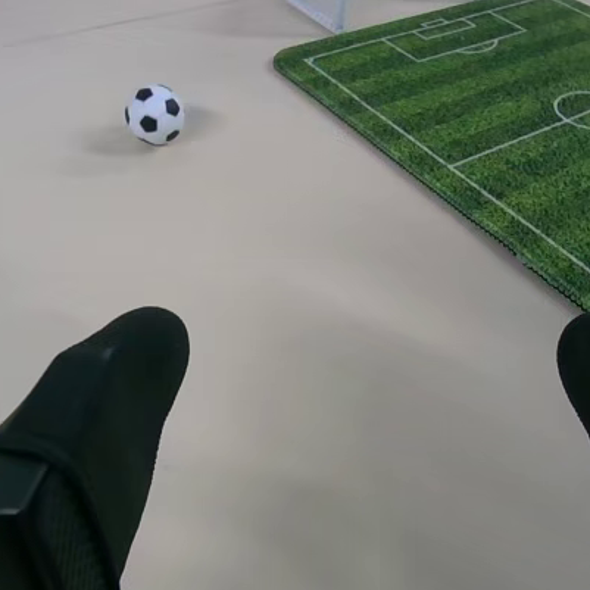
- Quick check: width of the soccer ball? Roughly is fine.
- Somewhere near 22 millimeters.
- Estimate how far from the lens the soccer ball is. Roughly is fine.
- That's 233 millimeters.
